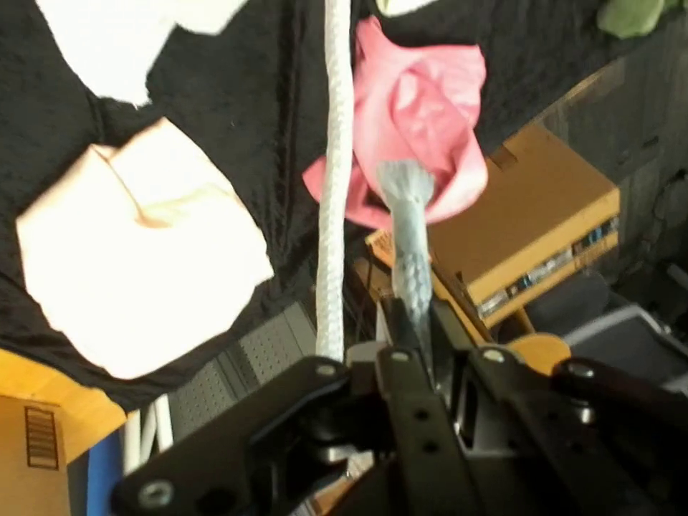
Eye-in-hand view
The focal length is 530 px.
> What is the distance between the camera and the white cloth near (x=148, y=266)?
Around 479 mm.
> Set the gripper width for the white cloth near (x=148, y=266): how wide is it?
Around 214 mm, I'd say.
